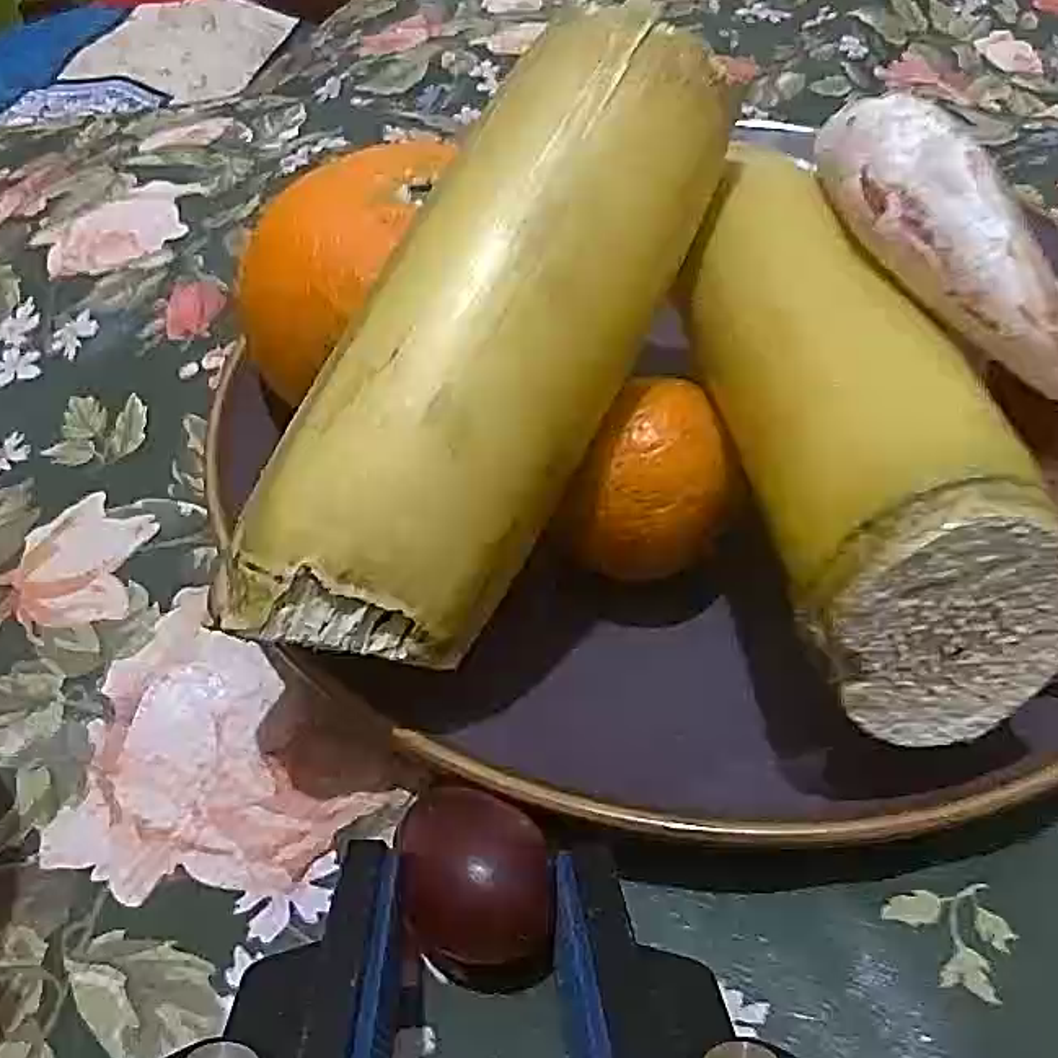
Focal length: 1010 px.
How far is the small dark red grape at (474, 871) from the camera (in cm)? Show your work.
True size ≈ 2.2 cm
Endpoints: (474, 791), (474, 970)
Size in the image = 970 − 791 = 179 px
Distance from the camera = focal length × true size ÷ size in the image = 1010 × 2.2 ÷ 179 = 12.4 cm
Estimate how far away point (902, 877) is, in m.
0.12
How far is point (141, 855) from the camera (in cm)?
13.7
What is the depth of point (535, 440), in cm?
12.5
